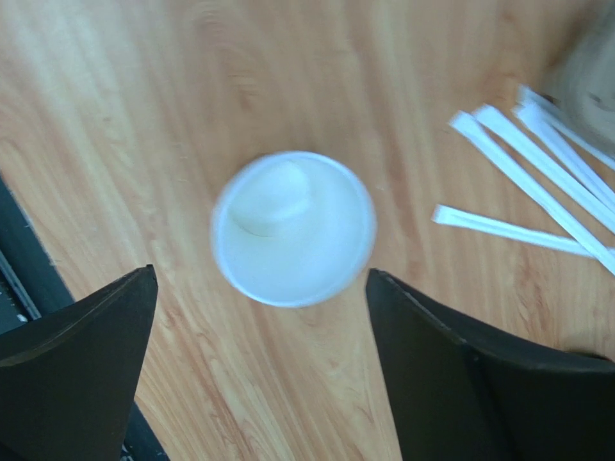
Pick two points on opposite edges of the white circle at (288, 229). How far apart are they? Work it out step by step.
Real size ≈ 9.1 cm
Edges: (211, 229), (375, 229)
Apparent size = 375 − 211 = 164 px
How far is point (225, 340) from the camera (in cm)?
34.6
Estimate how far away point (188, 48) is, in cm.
27.4
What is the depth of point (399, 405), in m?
0.11
